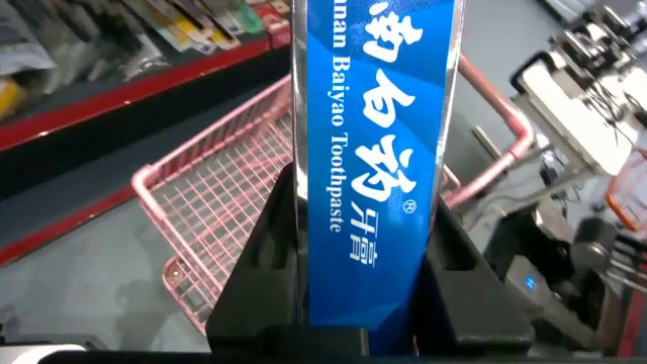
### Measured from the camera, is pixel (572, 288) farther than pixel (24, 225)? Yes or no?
Yes.

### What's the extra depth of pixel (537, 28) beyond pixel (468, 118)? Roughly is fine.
0.8 metres.

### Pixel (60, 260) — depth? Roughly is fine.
1.0 metres.

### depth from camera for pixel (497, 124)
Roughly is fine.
2.0 metres.

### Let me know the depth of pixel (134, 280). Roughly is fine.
1.1 metres.

